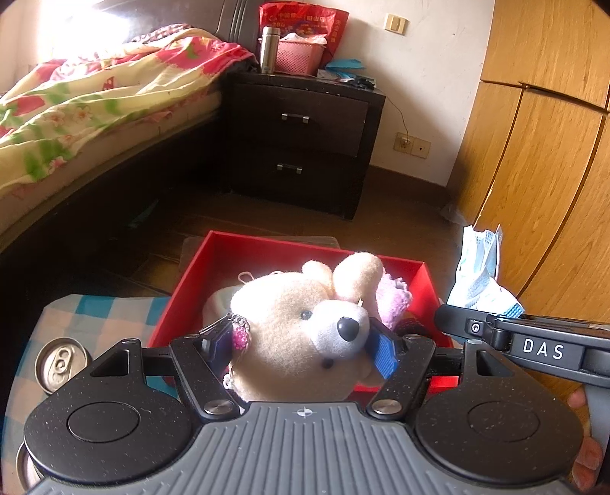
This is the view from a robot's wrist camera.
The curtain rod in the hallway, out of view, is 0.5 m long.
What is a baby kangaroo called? A joey
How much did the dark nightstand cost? Can't tell from the photo.
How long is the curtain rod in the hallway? The curtain rod in the hallway is 0.5 m long.
So which is further, the surface at (283, 77) or the surface at (384, 228)? the surface at (384, 228)
Of the cream plush bear at (301, 335) and the red box at (267, 249), which has the smaller depth? the cream plush bear
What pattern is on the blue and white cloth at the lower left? Checkered
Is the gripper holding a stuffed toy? Yes, it is.
Tell me the distance between the camera and the surface at (154, 245). [mm] 795 millimetres
